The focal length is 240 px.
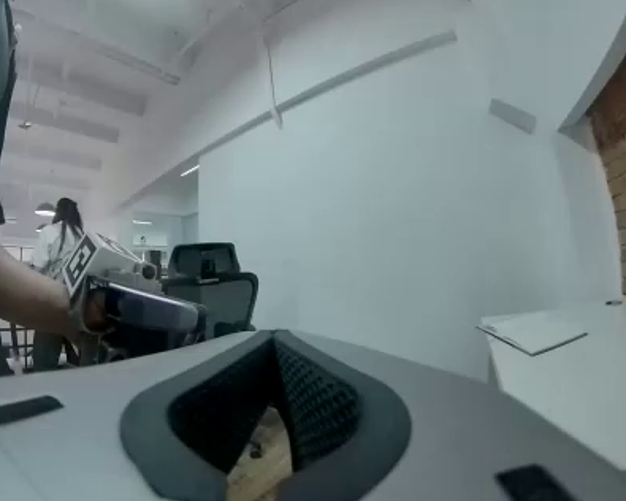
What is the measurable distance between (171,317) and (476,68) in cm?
149.4

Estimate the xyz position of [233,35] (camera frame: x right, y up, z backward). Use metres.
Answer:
(-0.772, 2.228, -1.819)

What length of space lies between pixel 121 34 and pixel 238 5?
138.0 centimetres

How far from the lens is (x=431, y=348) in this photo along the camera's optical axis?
1.12 m

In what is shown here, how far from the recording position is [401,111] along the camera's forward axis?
3.782 feet

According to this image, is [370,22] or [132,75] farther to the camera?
[132,75]

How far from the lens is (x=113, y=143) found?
323.6cm

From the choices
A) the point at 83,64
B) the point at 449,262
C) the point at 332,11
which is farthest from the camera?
the point at 83,64

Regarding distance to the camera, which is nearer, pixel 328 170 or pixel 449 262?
pixel 449 262

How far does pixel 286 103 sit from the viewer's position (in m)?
1.50

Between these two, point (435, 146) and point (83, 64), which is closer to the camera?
point (435, 146)

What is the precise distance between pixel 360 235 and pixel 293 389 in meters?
1.25

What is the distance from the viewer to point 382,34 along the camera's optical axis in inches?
43.12

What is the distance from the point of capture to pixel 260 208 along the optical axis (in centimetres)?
168.5

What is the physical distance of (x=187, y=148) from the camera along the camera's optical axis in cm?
215.5

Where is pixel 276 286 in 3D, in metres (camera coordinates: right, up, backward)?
(-0.244, -0.245, -1.618)

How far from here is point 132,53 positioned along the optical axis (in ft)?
5.27

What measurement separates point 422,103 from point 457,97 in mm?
184

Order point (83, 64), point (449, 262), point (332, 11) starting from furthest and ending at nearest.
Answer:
point (83, 64) → point (332, 11) → point (449, 262)

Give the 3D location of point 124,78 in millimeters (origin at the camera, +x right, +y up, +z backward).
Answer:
(-2603, 2368, -2205)

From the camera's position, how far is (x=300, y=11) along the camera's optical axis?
4.557 ft

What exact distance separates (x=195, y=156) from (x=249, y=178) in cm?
87.1

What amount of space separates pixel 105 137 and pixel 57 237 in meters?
3.26
